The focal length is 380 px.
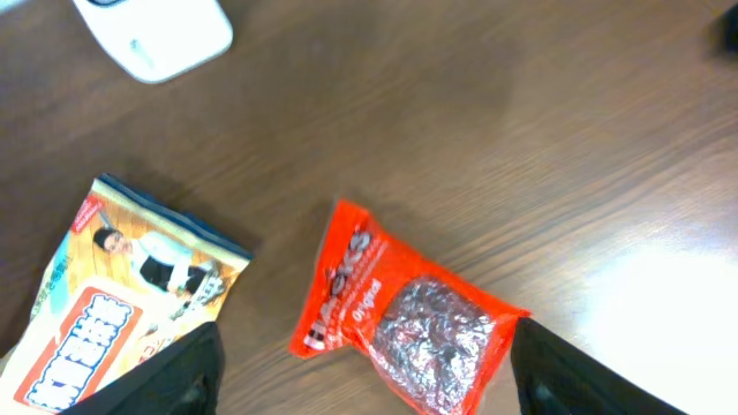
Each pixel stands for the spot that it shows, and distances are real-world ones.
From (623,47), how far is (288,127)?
0.28 m

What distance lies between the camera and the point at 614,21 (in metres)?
0.31

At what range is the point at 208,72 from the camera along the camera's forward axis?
31.9 centimetres

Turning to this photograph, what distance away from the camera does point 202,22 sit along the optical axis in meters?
0.29

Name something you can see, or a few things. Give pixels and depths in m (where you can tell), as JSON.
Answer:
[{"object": "scanner", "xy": [156, 35], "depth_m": 0.281}, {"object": "red packet", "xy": [404, 323]}]

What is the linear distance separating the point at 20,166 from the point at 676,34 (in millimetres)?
560

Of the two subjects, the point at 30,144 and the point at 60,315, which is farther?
the point at 30,144

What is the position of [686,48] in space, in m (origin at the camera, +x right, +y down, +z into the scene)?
(0.259, -0.130, 0.303)

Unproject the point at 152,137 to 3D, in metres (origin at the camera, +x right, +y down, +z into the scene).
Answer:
(-0.183, -0.059, 0.313)

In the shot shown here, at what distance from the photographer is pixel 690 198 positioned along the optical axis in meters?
0.29

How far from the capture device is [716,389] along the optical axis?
10.55 inches

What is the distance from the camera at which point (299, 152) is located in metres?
0.30

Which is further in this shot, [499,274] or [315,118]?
[315,118]

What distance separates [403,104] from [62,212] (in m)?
0.30

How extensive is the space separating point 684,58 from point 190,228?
414 mm

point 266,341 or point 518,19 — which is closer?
point 266,341

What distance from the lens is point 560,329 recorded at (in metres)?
0.28

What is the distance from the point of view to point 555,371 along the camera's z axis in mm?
74
